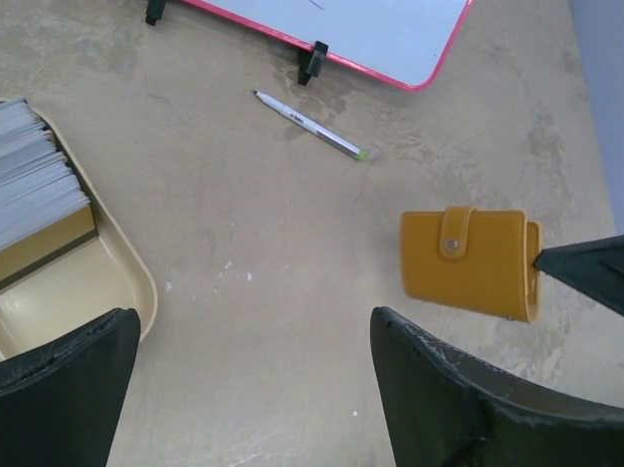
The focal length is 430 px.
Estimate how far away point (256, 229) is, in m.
0.39
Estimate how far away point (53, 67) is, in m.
0.34
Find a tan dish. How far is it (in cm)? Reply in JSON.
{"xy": [134, 271], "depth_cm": 32.3}
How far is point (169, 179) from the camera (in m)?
0.36
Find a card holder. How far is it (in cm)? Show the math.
Pixel: (465, 263)
Edge pixels: (399, 258), (534, 266)
Apparent size = sqrt((534 - 399)^2 + (266 - 258)^2) = 135 px
Actual size ≈ 9.8 cm
Depth = focal length * actual size / apparent size = 430 * 9.8 / 135 = 31.2 cm
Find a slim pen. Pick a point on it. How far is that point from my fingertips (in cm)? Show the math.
Where the fingertips would meet: at (252, 317), depth ≈ 14.8 cm
Slim pen: at (310, 125), depth ≈ 42.6 cm
Ahead = object depth - fingertip depth = 42.6 - 14.8 = 27.8 cm
Right of the fingertips ≈ 4.2 cm
Down from the fingertips ≈ -14.2 cm
Total distance = sqrt(ahead^2 + right^2 + down^2) = sqrt(27.8^2 + 4.2^2 + (-14.2)^2) = 31.5 cm
